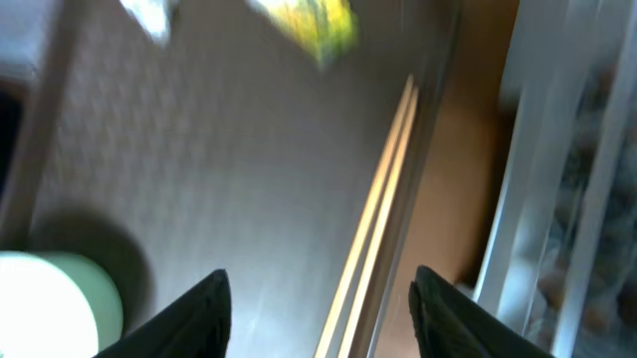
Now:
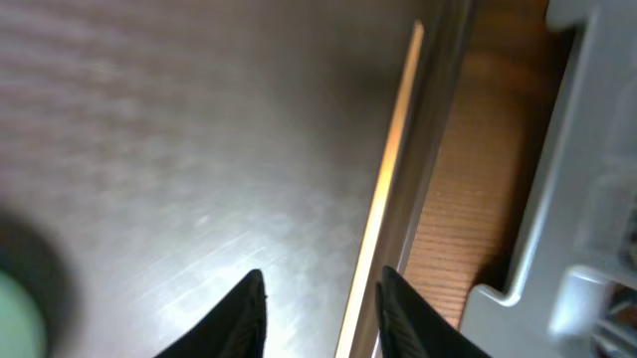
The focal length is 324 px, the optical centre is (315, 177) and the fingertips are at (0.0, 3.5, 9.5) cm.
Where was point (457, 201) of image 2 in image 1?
[439, 219]
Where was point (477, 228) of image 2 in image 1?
[454, 240]
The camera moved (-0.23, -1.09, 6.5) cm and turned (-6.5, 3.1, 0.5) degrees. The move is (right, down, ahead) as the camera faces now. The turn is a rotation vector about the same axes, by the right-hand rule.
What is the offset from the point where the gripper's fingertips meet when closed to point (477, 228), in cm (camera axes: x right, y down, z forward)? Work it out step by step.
Same point in image 1: (454, 240)
Lens distortion: small
Corrected for the turn = (454, 240) rotated by (6.5, -3.1, -0.5) degrees = (432, 201)
Disparity in x = 432 - 477 = -45 px
Pixels from centre = 432 - 315 = 117 px
Depth = (focal length * move right - pixels from centre * move ahead) / disparity = (324 * (-0.23) - 117 * 6.5) / (-45) = (-74.52 - 760.5) / (-45) = -835.02 / (-45) = 18.6 cm
Right of the camera = (x - centre x) * depth / focal length = (477 - 315) * 18.6 / 324 = 9.3 cm
Down from the camera = (y - centre y) * depth / focal length = (228 - 177) * 18.6 / 324 = 2.9 cm
From the fingertips = (right, down, depth) - fingertips = (9.3, 2.9, 18.6) - (0.0, 3.5, 9.5) = (9.3, -0.6, 9.1) cm
Is that point where the fingertips would close? no
